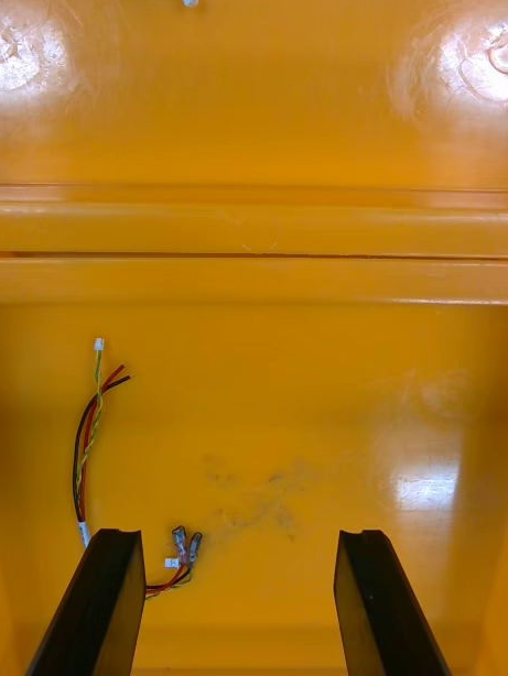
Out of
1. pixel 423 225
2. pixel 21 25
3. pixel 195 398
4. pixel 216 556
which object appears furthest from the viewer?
pixel 216 556

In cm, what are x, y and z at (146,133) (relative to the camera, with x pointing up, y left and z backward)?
(8.5, 4.5, -17.8)

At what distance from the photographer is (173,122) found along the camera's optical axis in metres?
0.18

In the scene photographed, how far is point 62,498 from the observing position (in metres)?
0.24

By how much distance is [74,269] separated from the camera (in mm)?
133

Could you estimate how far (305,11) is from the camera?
0.17 m

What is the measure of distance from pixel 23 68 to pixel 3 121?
0.073ft

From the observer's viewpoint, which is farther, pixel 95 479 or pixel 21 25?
pixel 95 479

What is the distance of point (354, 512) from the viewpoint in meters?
0.25

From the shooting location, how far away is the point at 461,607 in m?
0.28

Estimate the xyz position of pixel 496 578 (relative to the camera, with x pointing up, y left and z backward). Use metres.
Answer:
(-0.149, -0.150, -0.272)

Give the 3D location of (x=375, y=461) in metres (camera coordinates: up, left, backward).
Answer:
(-0.067, -0.066, -0.239)

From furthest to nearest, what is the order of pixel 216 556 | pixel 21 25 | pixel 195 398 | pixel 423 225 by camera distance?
pixel 216 556 → pixel 195 398 → pixel 21 25 → pixel 423 225

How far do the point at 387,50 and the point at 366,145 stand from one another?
0.119ft

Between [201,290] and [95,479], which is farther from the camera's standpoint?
[95,479]

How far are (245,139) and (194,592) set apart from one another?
0.26 metres

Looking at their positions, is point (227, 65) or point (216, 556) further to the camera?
point (216, 556)

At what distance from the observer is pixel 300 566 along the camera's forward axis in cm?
26.2

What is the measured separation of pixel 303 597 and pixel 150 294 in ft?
0.75

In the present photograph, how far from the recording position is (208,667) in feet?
0.94

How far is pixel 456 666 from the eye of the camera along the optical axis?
300 mm

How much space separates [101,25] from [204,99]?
0.155ft

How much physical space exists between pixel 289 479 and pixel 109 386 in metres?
0.11
